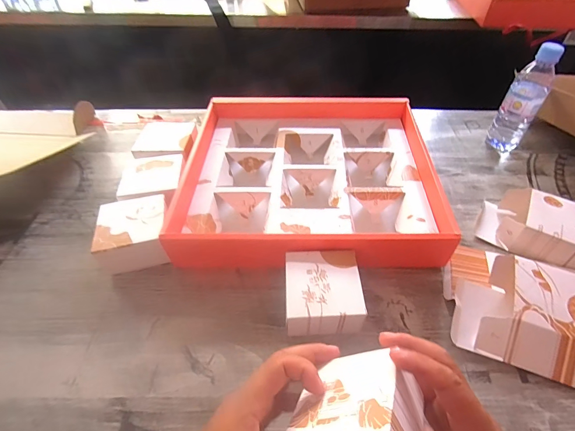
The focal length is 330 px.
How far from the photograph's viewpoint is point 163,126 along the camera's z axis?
606mm

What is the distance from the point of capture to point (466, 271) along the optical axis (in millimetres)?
412

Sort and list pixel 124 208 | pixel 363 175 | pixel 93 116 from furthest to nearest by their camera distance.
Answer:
pixel 93 116
pixel 363 175
pixel 124 208

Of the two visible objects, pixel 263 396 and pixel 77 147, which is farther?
pixel 77 147

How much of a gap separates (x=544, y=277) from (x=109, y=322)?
20.89 inches

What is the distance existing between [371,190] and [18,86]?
1390mm

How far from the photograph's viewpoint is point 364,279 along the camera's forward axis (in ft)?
1.409

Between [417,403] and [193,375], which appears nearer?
[417,403]

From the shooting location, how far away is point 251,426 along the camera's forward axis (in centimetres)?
23.8

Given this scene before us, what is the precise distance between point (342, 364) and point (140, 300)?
0.280 meters

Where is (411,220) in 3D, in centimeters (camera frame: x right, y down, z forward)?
(17.5, 0.7, 44.9)

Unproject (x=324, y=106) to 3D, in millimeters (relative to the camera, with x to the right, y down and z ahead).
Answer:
(75, -217, 649)

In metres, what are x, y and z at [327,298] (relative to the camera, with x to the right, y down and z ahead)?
(0.045, 0.092, 0.361)

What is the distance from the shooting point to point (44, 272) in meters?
0.469

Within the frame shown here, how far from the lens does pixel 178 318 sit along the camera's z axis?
0.414m

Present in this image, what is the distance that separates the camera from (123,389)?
36.1cm

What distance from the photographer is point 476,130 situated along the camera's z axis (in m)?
0.644

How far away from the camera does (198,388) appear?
35.9 centimetres

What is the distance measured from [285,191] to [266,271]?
5.17 inches

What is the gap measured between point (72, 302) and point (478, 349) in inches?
19.58

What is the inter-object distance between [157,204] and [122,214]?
0.148ft

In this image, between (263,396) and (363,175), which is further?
(363,175)

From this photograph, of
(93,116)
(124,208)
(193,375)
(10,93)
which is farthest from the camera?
(10,93)
